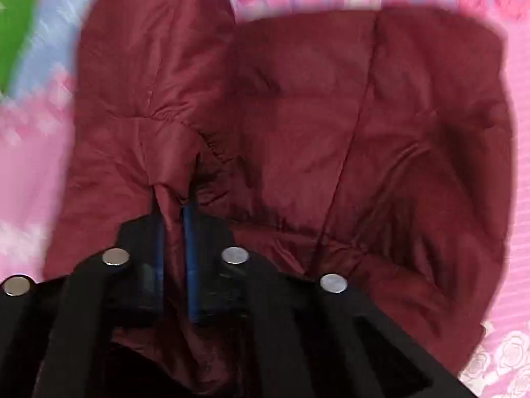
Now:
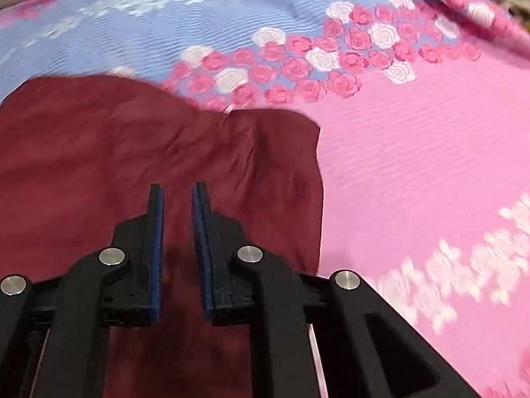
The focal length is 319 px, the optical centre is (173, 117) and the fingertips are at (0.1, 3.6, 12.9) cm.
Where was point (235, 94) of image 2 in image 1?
out of view
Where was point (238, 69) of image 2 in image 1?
out of view
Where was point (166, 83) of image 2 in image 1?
out of view
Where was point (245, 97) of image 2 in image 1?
[473, 3]
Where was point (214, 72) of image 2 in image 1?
out of view
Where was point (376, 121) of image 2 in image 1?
out of view
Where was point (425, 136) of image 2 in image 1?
out of view
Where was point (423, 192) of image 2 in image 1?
out of view
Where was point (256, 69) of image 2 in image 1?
out of view
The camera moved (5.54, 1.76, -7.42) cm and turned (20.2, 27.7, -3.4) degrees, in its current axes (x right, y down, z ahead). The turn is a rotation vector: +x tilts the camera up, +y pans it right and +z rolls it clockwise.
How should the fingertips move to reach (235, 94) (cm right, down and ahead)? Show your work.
Same point in image 1: out of view, so can't triangulate
Depth by eye ≈ 33.2 cm
Right of the camera = (x - centre x) · depth / focal length = (235 - 173) · 33.2 / 319 = 6.5 cm
Down from the camera = (y - centre y) · depth / focal length = (94 - 117) · 33.2 / 319 = -2.4 cm
From the fingertips = (right, down, depth) - fingertips = (6.5, -2.4, 33.2) - (0.1, 3.6, 12.9) = (6.4, -6.0, 20.3) cm
Is that point where the fingertips would close? no
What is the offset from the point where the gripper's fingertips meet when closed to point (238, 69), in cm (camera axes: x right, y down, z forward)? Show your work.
Same point in image 1: out of view, so can't triangulate
Depth by eye ≈ 35.6 cm
Right of the camera ≈ 7.4 cm
Down from the camera ≈ -5.5 cm
From the fingertips = (right, down, depth) - fingertips = (7.4, -5.5, 35.6) - (0.1, 3.6, 12.9) = (7.3, -9.1, 22.7) cm
Is that point where the fingertips would close? no
